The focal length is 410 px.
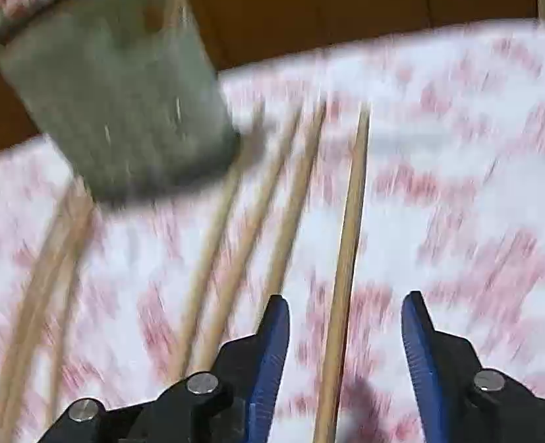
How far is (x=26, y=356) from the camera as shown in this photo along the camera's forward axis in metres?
0.239

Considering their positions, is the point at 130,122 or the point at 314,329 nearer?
the point at 314,329

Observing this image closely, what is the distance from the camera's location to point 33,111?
0.796 feet

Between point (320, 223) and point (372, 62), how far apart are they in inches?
7.18

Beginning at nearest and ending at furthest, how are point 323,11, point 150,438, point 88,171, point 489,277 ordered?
point 150,438, point 489,277, point 88,171, point 323,11

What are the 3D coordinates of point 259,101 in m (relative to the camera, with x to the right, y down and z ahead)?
(-0.013, -0.102, 0.342)

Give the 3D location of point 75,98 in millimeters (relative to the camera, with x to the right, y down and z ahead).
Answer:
(-129, -75, 231)

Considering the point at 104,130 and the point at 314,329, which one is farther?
the point at 104,130

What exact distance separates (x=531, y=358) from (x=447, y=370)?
9.3 cm

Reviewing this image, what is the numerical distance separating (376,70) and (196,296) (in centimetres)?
23.4

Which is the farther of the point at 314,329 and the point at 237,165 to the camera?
the point at 237,165

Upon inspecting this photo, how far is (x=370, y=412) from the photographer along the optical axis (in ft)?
0.494

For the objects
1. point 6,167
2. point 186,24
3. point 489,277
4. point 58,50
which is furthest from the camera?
point 6,167

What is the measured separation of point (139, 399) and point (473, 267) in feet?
0.596

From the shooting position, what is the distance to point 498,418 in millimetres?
62

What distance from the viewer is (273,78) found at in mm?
362

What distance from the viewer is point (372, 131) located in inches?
10.54

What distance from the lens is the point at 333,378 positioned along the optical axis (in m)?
0.166

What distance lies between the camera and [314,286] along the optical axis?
0.664 feet

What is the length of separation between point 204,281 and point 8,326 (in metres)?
0.185

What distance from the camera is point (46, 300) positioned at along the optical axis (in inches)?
10.53

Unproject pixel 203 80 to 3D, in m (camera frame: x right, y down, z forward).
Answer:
(-0.048, -0.092, 0.257)

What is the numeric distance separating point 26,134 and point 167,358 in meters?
1.994
